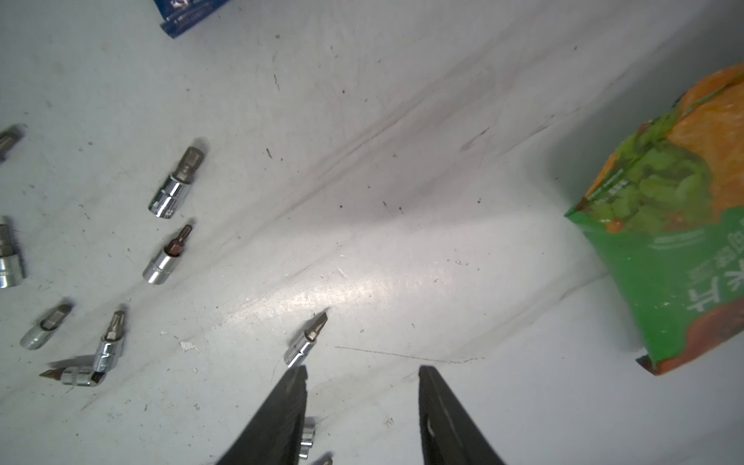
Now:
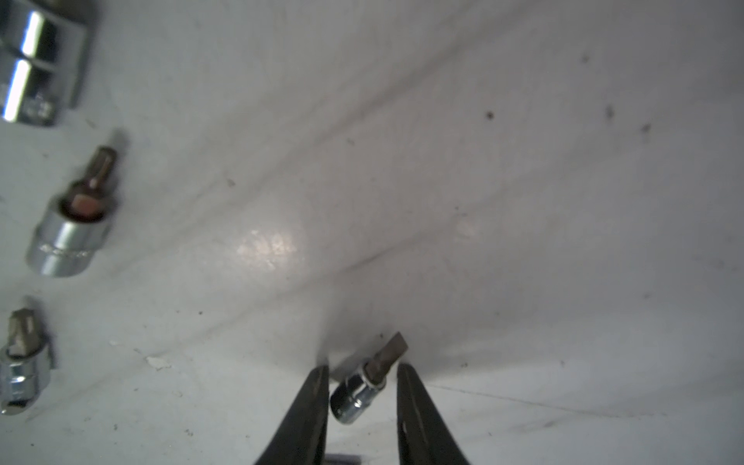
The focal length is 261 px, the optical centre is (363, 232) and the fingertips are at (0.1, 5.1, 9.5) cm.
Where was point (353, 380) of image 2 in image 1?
[299, 341]
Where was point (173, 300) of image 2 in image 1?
[203, 300]
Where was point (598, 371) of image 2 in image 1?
[434, 329]
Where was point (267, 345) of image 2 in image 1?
[252, 326]
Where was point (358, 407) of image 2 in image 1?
[301, 355]
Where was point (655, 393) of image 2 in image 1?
[470, 342]
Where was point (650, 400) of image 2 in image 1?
[469, 347]
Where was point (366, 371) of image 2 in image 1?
[307, 335]
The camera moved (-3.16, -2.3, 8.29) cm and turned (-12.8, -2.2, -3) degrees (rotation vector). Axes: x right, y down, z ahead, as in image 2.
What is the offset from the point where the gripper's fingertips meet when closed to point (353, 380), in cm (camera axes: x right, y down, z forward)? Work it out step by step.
Same point in image 1: (299, 341)
Lens distortion: small
Corrected for the turn = (299, 341) rotated by (12.8, 2.2, 3) degrees = (309, 274)
Disparity in y = 274 − 380 = -106 px
Pixels from centre = 274 − 232 = 42 px
Depth = (focal length × move down − pixels from centre × move ahead) / disparity = (261 × (-2.3) − 42 × 8.29) / (-106) = (-600.3 − 348.18) / (-106) = -948.48 / (-106) = 8.9 cm
Right of the camera ≈ -0.4 cm
Down from the camera ≈ 4.7 cm
Offset = (right, down, depth) − fingertips = (-0.4, 4.7, 8.9) − (0.1, 5.1, 9.5) = (-0.5, -0.4, -0.6) cm
Would the fingertips close on that exact spot? yes
